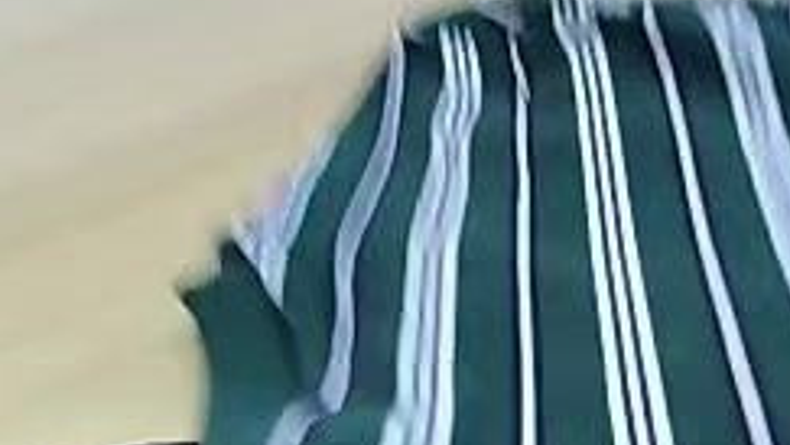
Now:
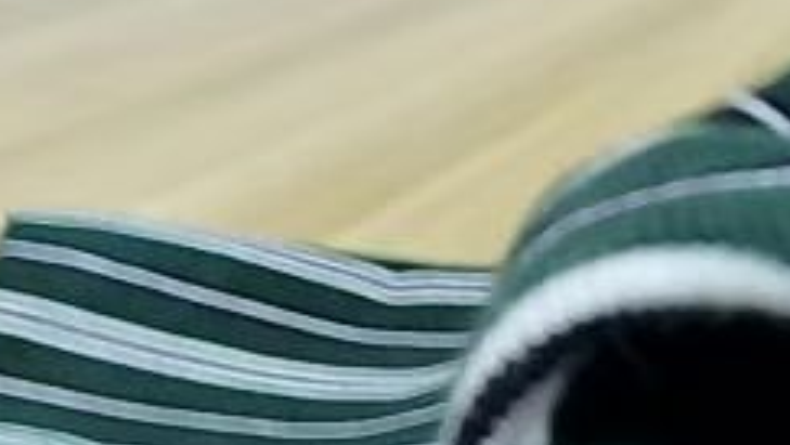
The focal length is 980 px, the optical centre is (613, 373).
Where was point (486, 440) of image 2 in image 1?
moved
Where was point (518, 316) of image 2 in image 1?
moved
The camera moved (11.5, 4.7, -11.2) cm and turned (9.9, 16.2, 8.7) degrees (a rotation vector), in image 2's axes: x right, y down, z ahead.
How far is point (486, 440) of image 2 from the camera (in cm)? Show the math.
Same point in image 1: it moved, so can't triangulate
Estimated depth ≈ 6.1 cm
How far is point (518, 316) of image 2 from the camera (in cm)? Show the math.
Same point in image 1: it moved, so can't triangulate
Estimated depth ≈ 6.1 cm
